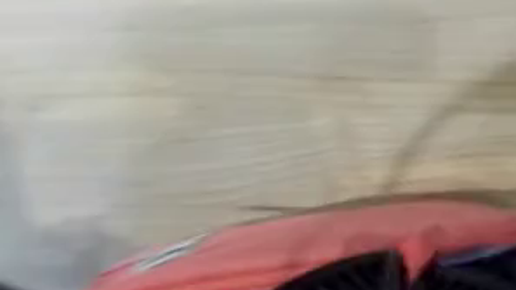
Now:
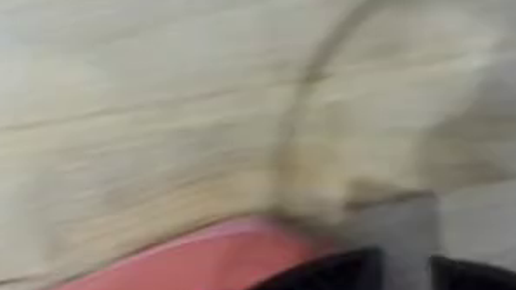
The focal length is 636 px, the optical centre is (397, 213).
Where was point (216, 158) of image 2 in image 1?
[493, 139]
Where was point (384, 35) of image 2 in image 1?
out of view
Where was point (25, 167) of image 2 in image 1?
[322, 113]
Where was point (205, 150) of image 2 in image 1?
[486, 130]
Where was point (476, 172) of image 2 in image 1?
out of view
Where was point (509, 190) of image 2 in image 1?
out of view
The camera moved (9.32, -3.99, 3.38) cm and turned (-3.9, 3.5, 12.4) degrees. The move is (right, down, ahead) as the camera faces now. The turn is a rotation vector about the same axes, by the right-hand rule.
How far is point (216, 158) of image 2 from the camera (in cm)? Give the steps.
In image 1: (493, 139)
Lens distortion: small
Without the rotation = (493, 139) rotated by (3.9, -3.5, -12.4) degrees = (432, 81)
Disparity in x = 432 - 216 = 216 px
Pixels from centre = 432 - 397 = 35 px
Depth = (focal length * move right - pixels from centre * move ahead) / disparity = (636 * 9.32 - 35 * 3.38) / 216 = (5927.52 - 118.3) / 216 = 5809.22 / 216 = 26.9 cm
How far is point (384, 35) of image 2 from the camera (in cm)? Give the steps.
In image 1: out of view, so can't triangulate
Depth by eye ~ 25.5 cm
